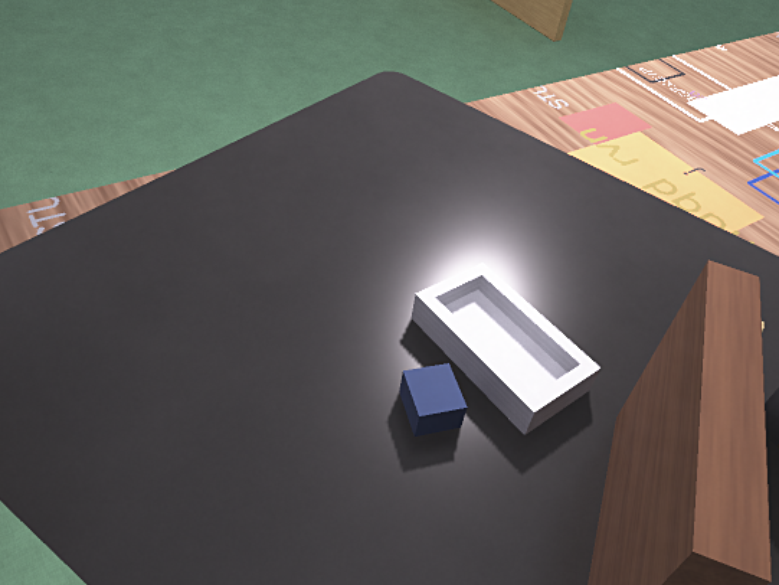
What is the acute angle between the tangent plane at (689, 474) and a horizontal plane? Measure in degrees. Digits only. 90
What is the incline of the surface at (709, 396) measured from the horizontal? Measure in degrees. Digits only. 2
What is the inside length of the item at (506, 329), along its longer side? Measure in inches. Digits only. 3
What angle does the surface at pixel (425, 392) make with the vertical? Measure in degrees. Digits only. 90
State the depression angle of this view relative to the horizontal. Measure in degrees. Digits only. 45
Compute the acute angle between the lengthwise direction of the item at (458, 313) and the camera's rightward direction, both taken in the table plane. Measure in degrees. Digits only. 54
